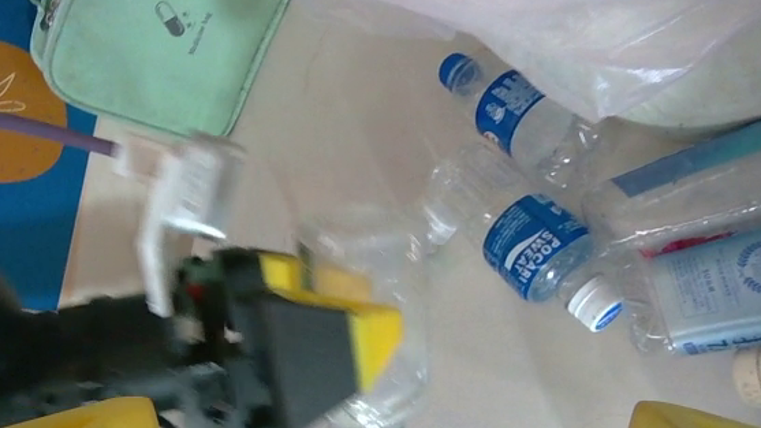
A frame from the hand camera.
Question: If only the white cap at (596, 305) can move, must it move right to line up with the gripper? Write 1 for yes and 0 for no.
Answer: 0

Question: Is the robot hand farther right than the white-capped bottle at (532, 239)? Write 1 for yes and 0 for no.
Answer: 0

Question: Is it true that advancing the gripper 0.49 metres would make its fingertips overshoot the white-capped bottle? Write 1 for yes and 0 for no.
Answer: 1

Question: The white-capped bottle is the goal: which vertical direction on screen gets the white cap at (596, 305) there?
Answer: up

